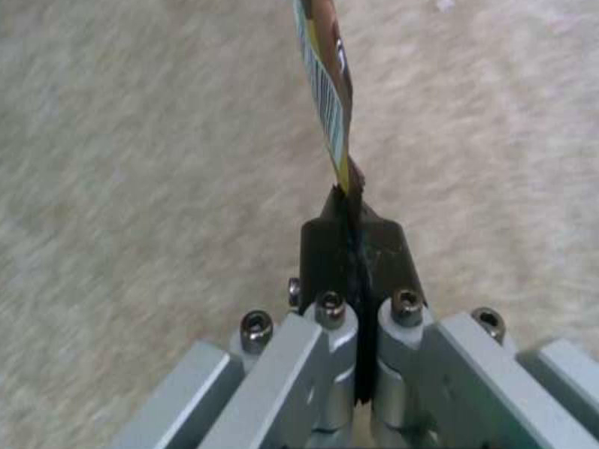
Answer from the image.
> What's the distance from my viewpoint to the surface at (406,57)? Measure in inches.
9.0 in
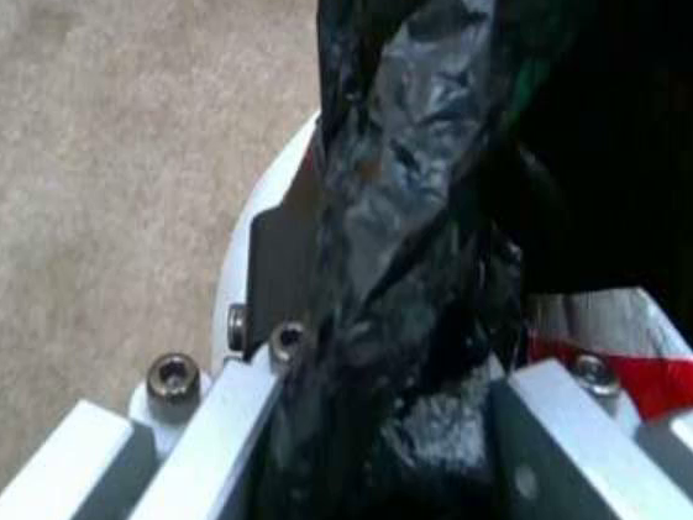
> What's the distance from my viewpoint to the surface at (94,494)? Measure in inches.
2.9 in
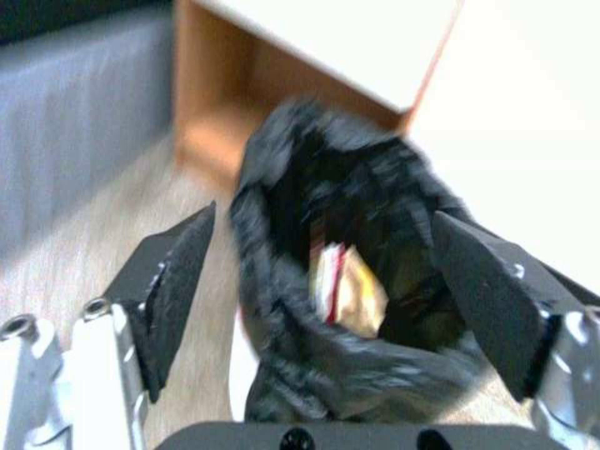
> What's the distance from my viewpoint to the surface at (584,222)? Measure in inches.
28.3 in
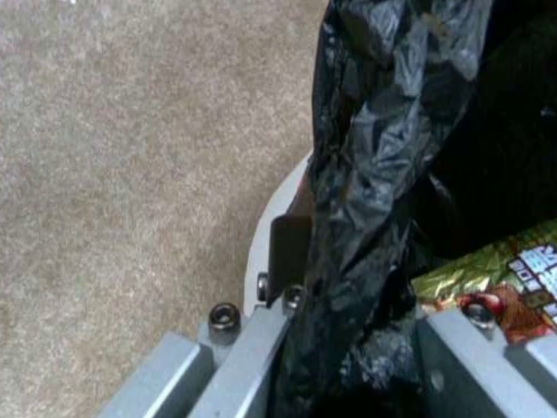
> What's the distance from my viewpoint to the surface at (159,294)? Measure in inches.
13.1 in
